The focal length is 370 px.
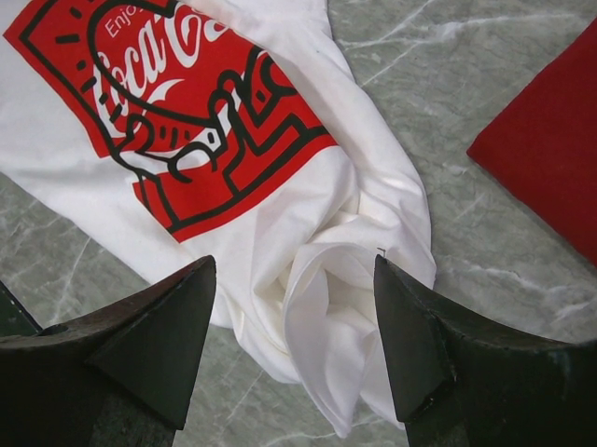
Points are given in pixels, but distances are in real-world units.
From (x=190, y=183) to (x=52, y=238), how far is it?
17.0 centimetres

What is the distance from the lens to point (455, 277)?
0.872ft

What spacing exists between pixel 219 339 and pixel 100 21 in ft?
0.93

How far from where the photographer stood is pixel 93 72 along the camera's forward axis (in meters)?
0.32

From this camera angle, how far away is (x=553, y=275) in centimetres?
25.0

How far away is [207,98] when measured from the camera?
0.956 feet

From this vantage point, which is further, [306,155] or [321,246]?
[306,155]

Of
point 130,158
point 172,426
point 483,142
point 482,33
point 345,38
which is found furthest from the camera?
point 130,158

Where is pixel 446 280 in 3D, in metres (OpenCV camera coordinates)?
(0.103, 0.043, 0.267)

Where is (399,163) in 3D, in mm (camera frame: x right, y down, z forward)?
(68, -42, 264)

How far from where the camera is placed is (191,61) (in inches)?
11.30

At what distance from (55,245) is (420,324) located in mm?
384

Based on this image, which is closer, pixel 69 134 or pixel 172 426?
pixel 172 426

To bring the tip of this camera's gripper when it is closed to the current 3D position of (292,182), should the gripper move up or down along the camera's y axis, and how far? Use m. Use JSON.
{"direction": "up", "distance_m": 0.047}

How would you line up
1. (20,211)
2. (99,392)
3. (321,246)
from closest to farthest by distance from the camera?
(99,392), (321,246), (20,211)

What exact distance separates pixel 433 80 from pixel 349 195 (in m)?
0.11

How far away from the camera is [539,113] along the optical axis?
223 mm

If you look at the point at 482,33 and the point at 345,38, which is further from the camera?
the point at 345,38

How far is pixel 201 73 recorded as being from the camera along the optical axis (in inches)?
11.27

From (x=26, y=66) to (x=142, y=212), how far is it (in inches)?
6.58

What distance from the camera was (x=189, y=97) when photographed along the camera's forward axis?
29.7cm

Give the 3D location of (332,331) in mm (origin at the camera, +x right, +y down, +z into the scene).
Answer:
(15, 62, 206)

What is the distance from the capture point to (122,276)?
1.104 ft

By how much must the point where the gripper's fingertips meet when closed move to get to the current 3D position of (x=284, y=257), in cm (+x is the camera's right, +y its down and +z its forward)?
(-0.8, 0.4, 8.3)

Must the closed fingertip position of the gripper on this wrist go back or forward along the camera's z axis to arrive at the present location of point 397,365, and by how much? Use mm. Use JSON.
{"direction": "back", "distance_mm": 41}

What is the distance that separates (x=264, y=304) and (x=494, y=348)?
174 mm

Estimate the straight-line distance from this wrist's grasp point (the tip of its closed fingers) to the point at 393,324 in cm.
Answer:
5.0
